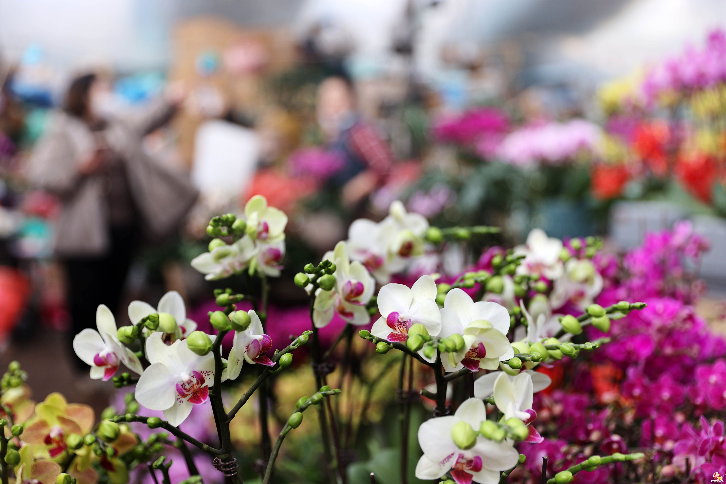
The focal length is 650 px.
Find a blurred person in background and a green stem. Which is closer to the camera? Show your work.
Blurred person in background: pixel (105, 191), depth ≈ 290.0 cm
Green stem: pixel (173, 432), depth ≈ 63.4 cm
Compare the depths: 63.4 < 290.0
Closer: green stem
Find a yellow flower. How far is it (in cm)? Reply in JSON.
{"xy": [56, 424], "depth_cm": 73.4}
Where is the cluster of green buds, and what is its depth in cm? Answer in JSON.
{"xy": [597, 317], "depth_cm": 70.8}
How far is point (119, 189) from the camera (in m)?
2.952
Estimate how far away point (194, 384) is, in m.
0.632
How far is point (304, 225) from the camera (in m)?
3.169
